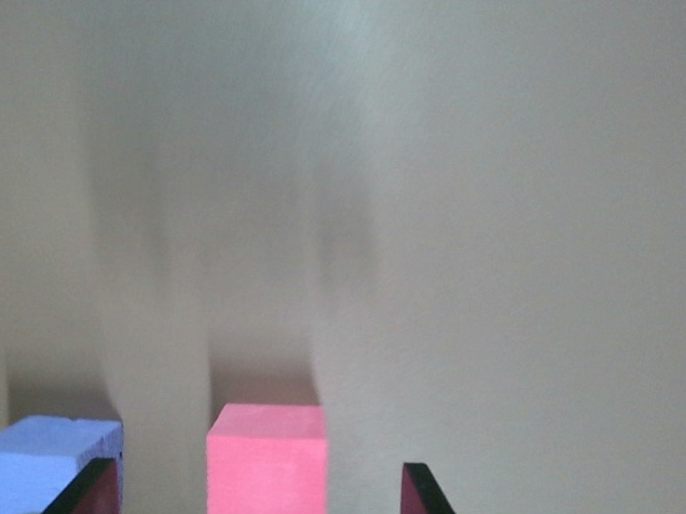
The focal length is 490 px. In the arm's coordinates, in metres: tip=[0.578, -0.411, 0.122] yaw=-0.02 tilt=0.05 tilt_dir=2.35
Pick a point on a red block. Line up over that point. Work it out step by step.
Red block: at (266, 449)
Spot straight below the gripper: (281, 394)
Offset right in the image ≈ -0.004 m
Offset up in the image ≈ -0.012 m
Image right, in the arm's axes = (cos(yaw), sin(yaw)) = (cos(-0.02), sin(-0.02)) = (1.000, -0.020)
Image up, in the arm's axes = (-sin(yaw), cos(yaw)) = (0.020, 1.000)
Move = offset right * image right + offset up * image up = -0.004 * (1.000, -0.020) + (-0.012) * (0.020, 1.000) = (-0.004, -0.012) m
New position = tip + move = (0.578, -0.411) + (-0.004, -0.012) = (0.574, -0.423) m
Distance to move = sqrt((-0.004)^2 + (-0.012)^2) = 0.013 m
Already lined up (within 0.02 m)? 0.013 < 0.02, so yes
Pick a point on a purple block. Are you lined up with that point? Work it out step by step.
Purple block: at (19, 468)
Spot straight below the gripper: (281, 394)
Offset right in the image ≈ -0.130 m
Offset up in the image ≈ -0.023 m
Image right, in the arm's axes = (cos(yaw), sin(yaw)) = (cos(-0.02), sin(-0.02)) = (1.000, -0.020)
Image up, in the arm's axes = (-sin(yaw), cos(yaw)) = (0.020, 1.000)
Move = offset right * image right + offset up * image up = -0.130 * (1.000, -0.020) + (-0.023) * (0.020, 1.000) = (-0.130, -0.020) m
New position = tip + move = (0.578, -0.411) + (-0.130, -0.020) = (0.448, -0.431) m
Distance to move = sqrt((-0.130)^2 + (-0.020)^2) = 0.132 m
Lined up (within 0.02 m)? 0.132 >= 0.02, so no
